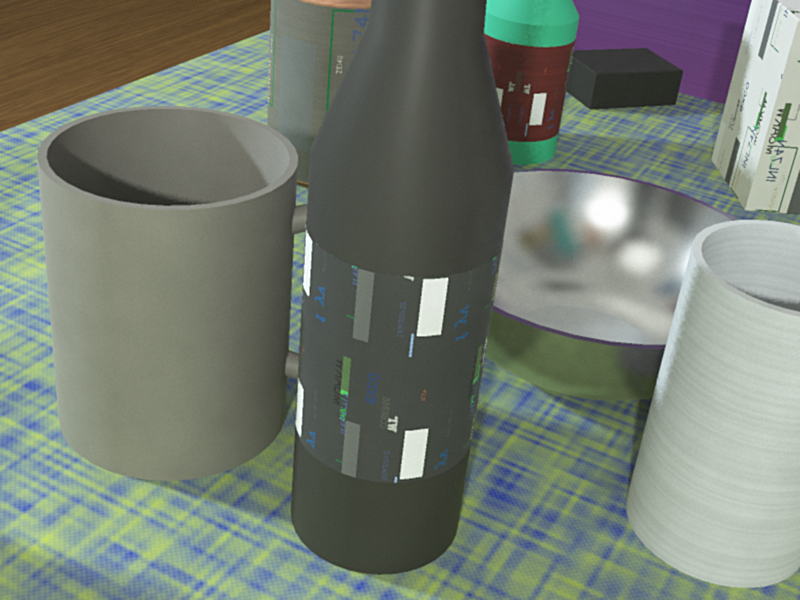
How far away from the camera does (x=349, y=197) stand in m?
0.303

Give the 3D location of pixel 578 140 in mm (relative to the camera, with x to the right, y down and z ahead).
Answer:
(116, -104, 718)

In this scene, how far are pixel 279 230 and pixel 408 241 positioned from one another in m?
0.084

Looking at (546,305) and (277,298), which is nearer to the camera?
(277,298)

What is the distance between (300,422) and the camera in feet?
1.176

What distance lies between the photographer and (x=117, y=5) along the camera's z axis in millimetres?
3864

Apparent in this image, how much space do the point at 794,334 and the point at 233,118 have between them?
0.214 m

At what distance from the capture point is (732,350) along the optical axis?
0.339m

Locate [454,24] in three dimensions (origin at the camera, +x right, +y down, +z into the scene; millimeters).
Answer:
(14, -72, 288)

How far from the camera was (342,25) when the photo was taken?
566mm

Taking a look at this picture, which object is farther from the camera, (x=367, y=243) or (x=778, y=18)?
(x=778, y=18)

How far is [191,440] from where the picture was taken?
0.391 metres

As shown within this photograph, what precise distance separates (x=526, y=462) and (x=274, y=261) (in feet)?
0.423

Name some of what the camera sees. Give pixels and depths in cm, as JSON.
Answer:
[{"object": "mug", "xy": [170, 286], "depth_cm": 35.7}]

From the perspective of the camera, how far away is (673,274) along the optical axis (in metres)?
0.524

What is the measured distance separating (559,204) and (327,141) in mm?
253

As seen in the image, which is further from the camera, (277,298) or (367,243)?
(277,298)

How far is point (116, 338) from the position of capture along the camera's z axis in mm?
368
